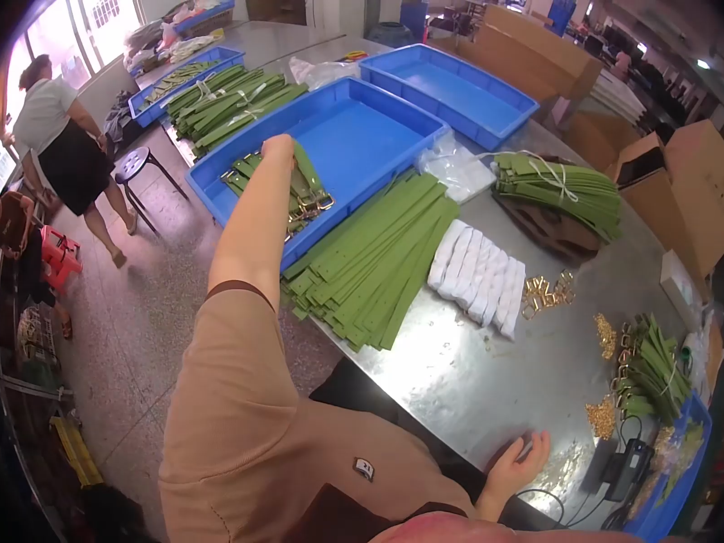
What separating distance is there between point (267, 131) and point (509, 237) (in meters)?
0.680

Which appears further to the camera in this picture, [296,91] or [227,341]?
[296,91]

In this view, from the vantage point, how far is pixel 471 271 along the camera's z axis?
0.487 m

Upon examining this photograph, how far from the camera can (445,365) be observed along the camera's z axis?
45.9cm

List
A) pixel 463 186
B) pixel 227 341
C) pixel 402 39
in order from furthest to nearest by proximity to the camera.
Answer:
pixel 402 39, pixel 463 186, pixel 227 341

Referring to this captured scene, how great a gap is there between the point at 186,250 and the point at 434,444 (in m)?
1.639

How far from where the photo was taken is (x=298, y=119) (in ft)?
2.241

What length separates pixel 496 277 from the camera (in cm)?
48.7

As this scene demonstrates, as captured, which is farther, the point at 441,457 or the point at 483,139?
the point at 483,139

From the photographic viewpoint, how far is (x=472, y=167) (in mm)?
588

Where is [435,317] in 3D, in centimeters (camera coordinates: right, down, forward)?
(13.6, 8.5, 49.6)

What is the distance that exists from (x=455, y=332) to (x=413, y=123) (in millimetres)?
535

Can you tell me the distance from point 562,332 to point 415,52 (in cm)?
111.6

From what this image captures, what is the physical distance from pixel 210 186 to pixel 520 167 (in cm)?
75.5

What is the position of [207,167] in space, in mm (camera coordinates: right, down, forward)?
(-394, -261, 590)

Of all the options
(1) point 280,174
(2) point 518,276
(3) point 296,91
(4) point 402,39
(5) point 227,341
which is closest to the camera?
(5) point 227,341

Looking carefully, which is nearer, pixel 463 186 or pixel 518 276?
pixel 518 276

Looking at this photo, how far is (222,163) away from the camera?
0.614 meters

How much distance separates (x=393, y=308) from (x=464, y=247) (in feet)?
0.603

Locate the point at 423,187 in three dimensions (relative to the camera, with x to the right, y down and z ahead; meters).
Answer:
(0.128, -0.176, 0.556)

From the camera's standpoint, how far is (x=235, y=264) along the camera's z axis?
0.316 metres

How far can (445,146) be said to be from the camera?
596 mm

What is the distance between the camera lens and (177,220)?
4.814 feet
